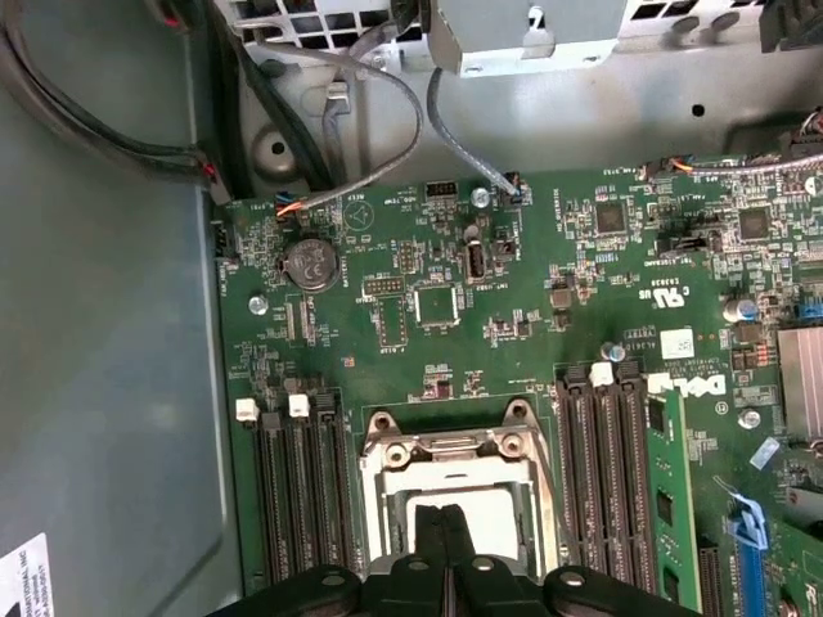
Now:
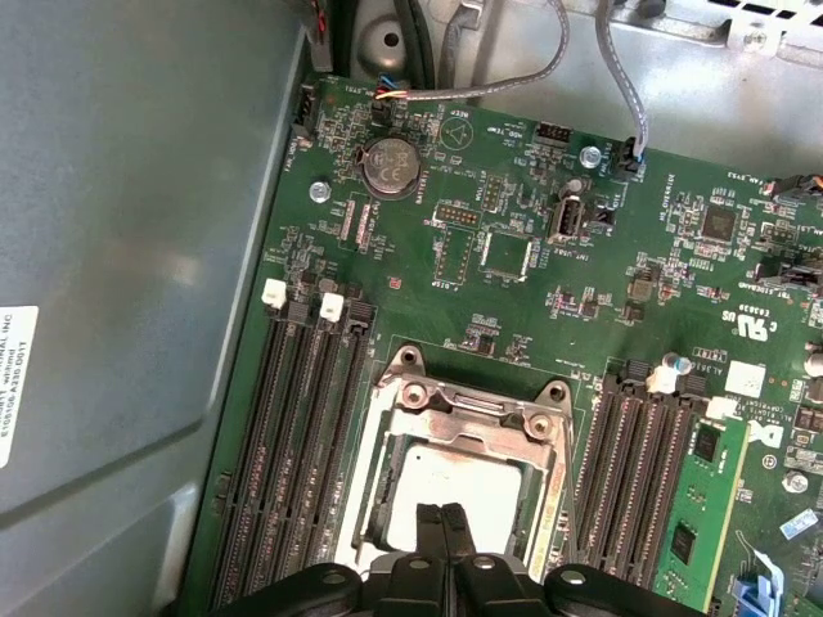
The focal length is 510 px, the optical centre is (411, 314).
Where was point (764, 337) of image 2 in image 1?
[681, 302]
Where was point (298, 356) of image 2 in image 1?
[287, 453]
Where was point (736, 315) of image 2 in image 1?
[651, 291]
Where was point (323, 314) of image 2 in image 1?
[293, 414]
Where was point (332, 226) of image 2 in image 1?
[279, 331]
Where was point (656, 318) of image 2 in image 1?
[583, 317]
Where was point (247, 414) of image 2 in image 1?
[259, 517]
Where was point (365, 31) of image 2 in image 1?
[253, 146]
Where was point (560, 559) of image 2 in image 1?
[568, 554]
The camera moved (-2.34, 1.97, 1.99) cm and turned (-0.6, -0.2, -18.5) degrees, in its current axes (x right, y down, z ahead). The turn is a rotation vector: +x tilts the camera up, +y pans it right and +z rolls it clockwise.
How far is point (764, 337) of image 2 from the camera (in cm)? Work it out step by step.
Same point in image 1: (681, 302)
Lens distortion: small
With the camera's turn undone = (681, 302) rotated by (0.6, 0.2, 18.5) degrees = (674, 383)
Parallax in x = 674 - 764 = -90 px
Pixels from centre = 674 - 411 = 263 px
Depth = (focal length × move right - pixels from centre × move ahead) / parallax = (510 × (-2.34) - 263 × 1.99) / (-90) = (-1193.4 - 523.37) / (-90) = -1716.77 / (-90) = 19.1 cm
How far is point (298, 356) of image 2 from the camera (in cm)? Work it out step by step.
Same point in image 1: (287, 453)
Lens distortion: small
With the camera's turn undone = (287, 453) rotated by (0.6, 0.2, 18.5) degrees = (252, 401)
Parallax in x = 252 - 298 = -46 px
Pixels from centre = 252 - 411 = -159 px
Depth = (focal length × move right - pixels from centre × move ahead) / parallax = (510 × (-2.34) - (-159) × 1.99) / (-46) = (-1193.4 - (-316.41)) / (-46) = -876.99 / (-46) = 19.1 cm
